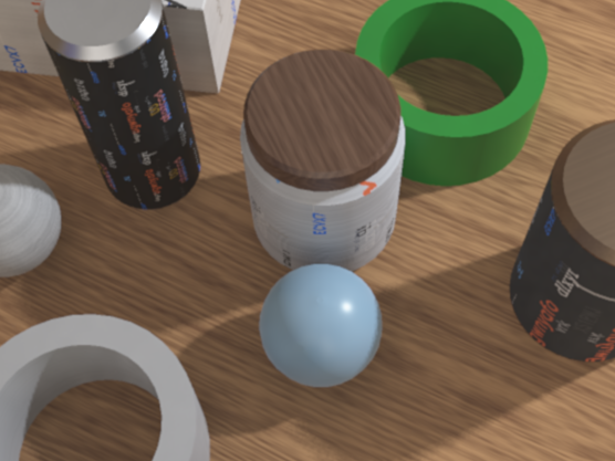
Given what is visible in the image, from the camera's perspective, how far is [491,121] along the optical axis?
0.46 metres

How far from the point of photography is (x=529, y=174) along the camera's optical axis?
0.50m

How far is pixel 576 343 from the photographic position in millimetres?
427

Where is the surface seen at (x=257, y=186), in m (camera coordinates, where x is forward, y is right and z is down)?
(0.419, -0.023, -0.020)

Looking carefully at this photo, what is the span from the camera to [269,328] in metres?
0.41

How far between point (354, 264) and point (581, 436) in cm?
13.8

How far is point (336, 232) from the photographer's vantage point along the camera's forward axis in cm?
42.8

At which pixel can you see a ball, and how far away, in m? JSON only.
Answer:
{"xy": [1, 220], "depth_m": 0.436}

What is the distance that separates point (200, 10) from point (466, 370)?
0.23m

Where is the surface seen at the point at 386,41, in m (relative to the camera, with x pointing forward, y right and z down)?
(0.498, 0.043, -0.103)

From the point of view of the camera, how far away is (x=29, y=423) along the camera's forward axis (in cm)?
44.0

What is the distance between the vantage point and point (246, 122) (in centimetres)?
40.3

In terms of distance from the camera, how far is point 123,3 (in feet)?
1.28
